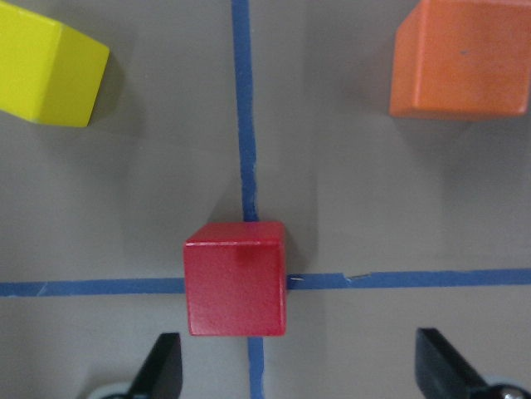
Input: Does the red block at (x=235, y=269) fit in 2 cm of space side to side? Answer yes or no.
Output: no
